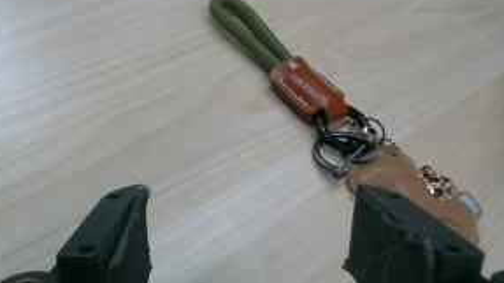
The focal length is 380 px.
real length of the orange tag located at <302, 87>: 4.0cm
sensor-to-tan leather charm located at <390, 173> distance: 16.5cm
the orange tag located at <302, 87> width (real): 2.1cm
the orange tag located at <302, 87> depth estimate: 18.2cm
